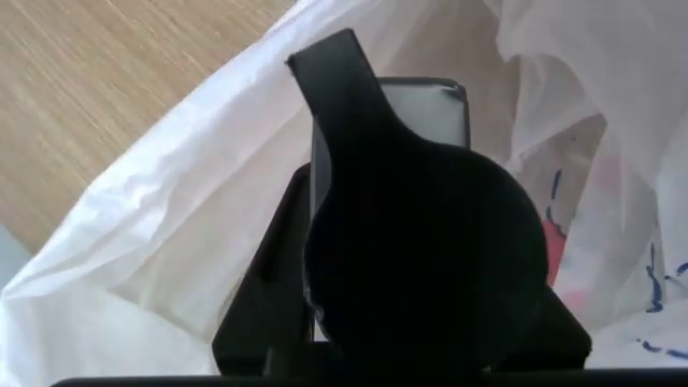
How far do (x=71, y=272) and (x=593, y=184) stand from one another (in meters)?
0.248

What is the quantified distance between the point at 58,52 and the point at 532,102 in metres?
0.316

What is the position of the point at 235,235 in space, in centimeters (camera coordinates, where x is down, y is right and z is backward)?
(2.2, -5.3, -17.5)

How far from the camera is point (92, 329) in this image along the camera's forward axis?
0.162m

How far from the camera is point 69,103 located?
247 millimetres

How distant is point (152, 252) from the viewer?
15.6 centimetres

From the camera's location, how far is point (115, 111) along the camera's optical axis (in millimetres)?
243

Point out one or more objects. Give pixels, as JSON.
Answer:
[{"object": "box", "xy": [431, 108]}]

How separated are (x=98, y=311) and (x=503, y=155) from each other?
0.732ft

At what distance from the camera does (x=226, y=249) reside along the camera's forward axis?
177 mm

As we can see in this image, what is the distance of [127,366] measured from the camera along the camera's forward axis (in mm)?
173

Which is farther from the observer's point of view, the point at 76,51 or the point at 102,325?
the point at 76,51

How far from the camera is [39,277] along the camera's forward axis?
0.141m

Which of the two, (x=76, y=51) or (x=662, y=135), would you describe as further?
(x=76, y=51)

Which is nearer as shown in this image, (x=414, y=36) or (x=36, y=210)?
(x=414, y=36)

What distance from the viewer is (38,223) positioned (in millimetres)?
251

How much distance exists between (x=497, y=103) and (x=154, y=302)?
0.703 ft

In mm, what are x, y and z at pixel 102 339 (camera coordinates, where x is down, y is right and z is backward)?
(70, -114, -165)
